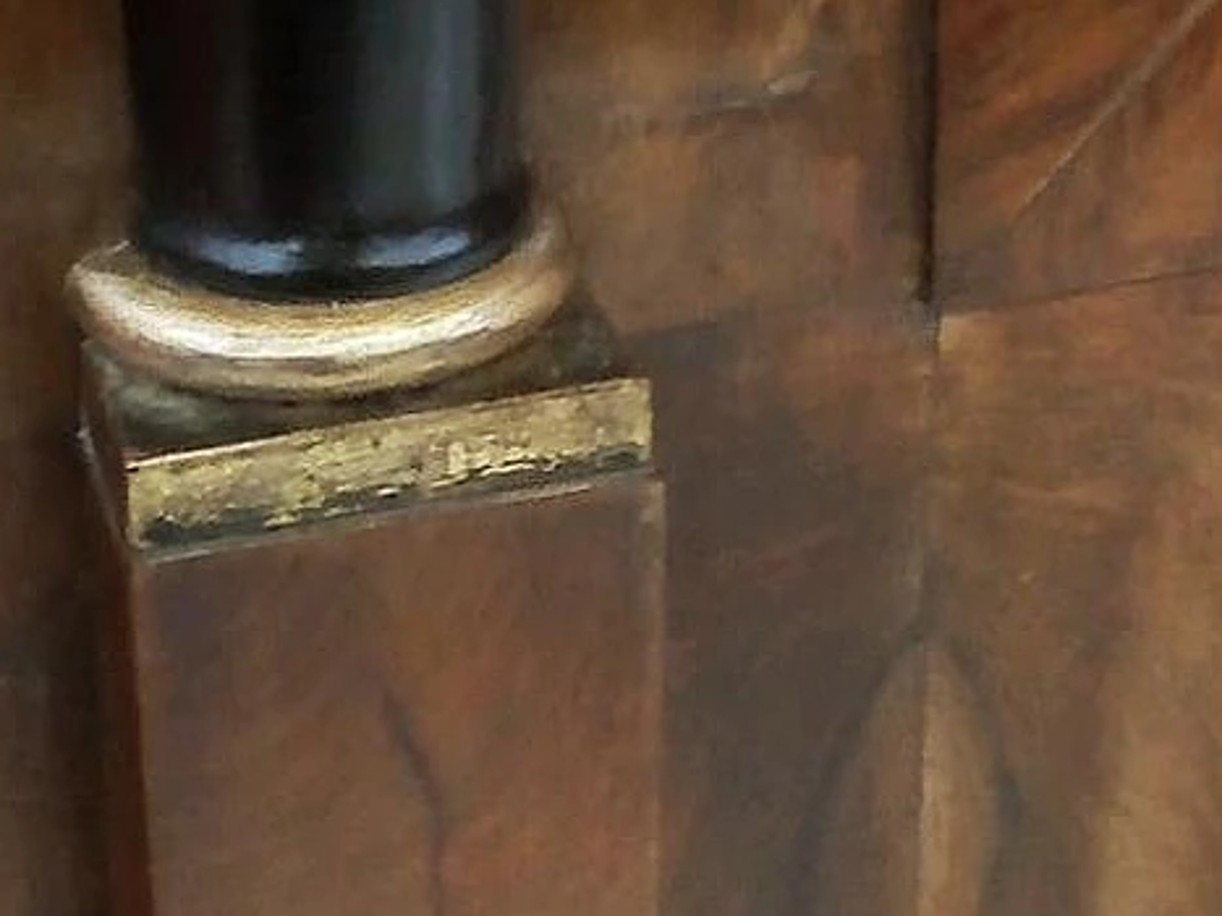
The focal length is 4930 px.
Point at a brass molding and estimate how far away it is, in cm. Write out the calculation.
Location: (367, 446)
Edges: (100, 472), (647, 406)
Size in the image = √((647 - 100)² + (472 - 406)²) = 551 px
True size ≈ 6.9 cm
Depth = focal length × true size / size in the image = 4930 × 6.9 / 551 = 61.7 cm
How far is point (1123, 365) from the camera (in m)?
0.71
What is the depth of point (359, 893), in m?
0.64
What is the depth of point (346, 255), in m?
0.61
